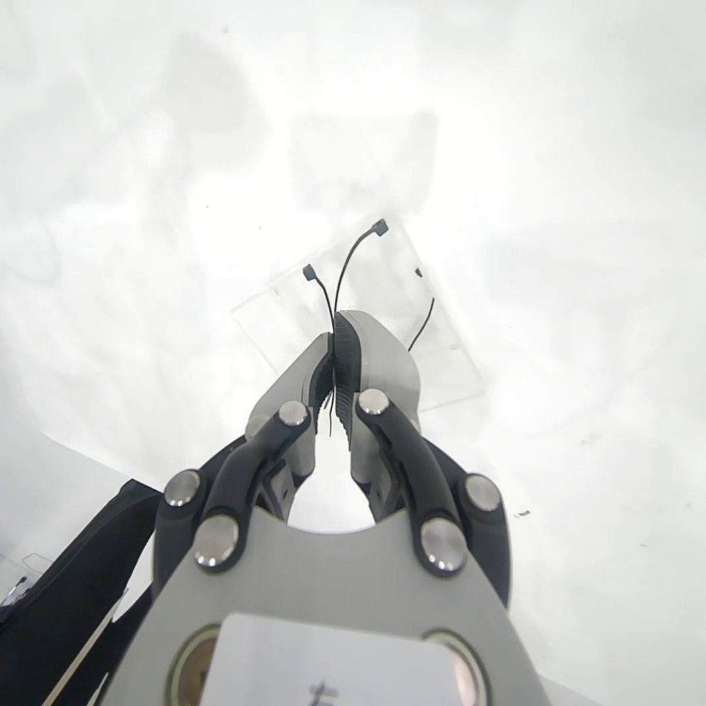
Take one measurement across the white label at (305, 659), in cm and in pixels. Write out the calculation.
Physical span: about 3.8 cm
Edge pixels: (212, 659), (452, 659)
Apparent span = 452 - 212 = 240 px
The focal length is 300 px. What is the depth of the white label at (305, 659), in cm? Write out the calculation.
Distance = focal length * physical span / apparent span = 300 * 3.8 / 240 = 4.8 cm
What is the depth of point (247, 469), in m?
0.07
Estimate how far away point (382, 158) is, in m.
0.14
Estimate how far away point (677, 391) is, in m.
0.15
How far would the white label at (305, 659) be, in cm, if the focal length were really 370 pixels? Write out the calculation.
Distance = focal length * physical span / apparent span = 370 * 3.8 / 240 = 5.9 cm
